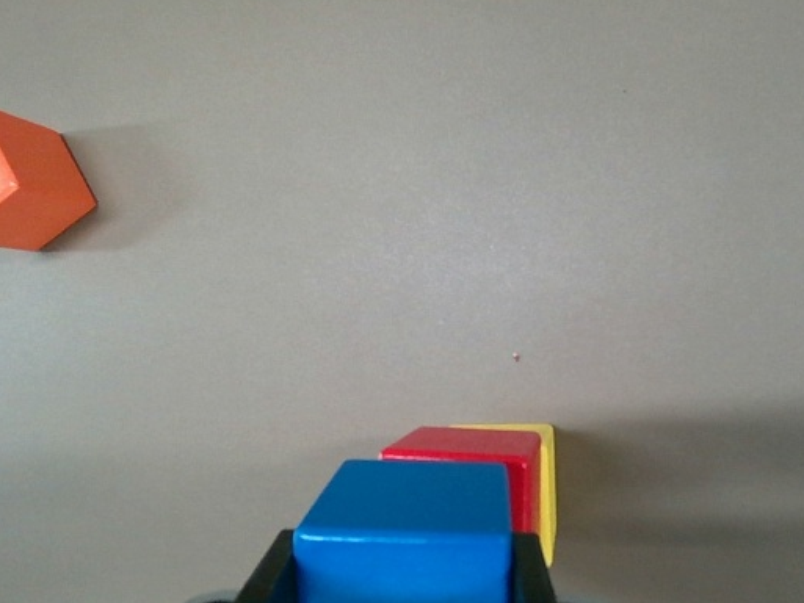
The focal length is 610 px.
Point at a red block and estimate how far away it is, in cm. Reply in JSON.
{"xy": [428, 444], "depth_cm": 21.1}
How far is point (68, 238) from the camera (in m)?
0.337
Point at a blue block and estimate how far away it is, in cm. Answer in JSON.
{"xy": [405, 539], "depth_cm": 13.5}
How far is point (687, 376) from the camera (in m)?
0.268
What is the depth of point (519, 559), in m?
0.138
